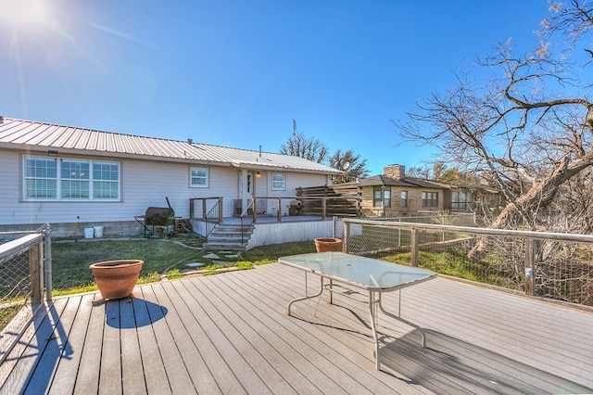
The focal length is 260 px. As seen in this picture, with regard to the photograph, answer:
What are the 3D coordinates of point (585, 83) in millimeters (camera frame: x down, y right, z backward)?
(-2391, 6080, -5500)

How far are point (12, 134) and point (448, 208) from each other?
27607mm

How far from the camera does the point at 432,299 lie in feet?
11.4

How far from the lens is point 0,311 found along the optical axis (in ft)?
10.6

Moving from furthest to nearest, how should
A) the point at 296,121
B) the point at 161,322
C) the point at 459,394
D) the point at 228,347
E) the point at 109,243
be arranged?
1. the point at 296,121
2. the point at 109,243
3. the point at 161,322
4. the point at 228,347
5. the point at 459,394

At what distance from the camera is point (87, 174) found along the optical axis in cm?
879

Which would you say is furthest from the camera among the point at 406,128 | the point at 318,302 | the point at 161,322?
the point at 406,128

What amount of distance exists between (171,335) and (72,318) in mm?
1312

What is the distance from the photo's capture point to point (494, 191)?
7.51 meters

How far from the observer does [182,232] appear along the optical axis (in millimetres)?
10023

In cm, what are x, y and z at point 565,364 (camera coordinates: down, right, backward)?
(129, 208, -202)

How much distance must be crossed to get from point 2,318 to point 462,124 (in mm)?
9059

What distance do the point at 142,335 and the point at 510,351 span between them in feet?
10.8

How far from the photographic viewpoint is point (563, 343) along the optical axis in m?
2.33

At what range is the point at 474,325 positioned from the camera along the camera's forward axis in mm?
2693

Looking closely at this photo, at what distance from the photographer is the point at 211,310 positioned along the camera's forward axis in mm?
3131

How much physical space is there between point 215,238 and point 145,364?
5.78 metres

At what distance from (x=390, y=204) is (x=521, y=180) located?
12.3 meters

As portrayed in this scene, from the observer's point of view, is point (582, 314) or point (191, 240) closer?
point (582, 314)

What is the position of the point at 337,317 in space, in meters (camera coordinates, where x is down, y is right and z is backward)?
(1.35, 0.46, -2.93)

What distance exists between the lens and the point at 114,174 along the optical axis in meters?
9.23

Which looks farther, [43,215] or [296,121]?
[296,121]

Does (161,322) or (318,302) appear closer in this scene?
(161,322)
